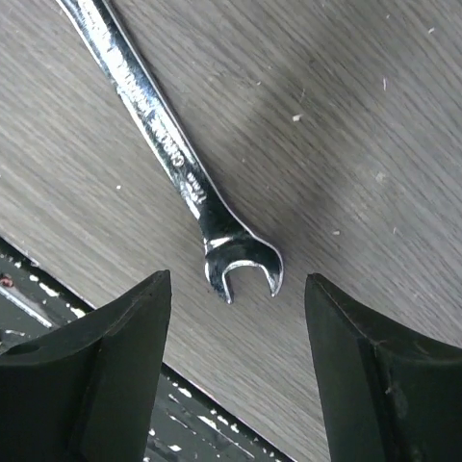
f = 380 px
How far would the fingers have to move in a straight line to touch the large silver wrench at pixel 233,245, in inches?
0.6 in

